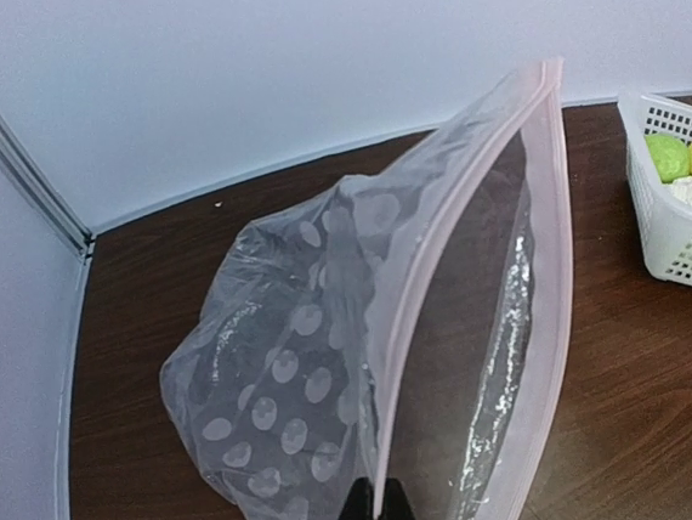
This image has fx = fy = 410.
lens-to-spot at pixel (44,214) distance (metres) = 0.485
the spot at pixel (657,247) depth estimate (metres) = 0.304
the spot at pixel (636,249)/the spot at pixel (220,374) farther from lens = spot at pixel (636,249)
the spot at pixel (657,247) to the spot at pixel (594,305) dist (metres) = 0.085
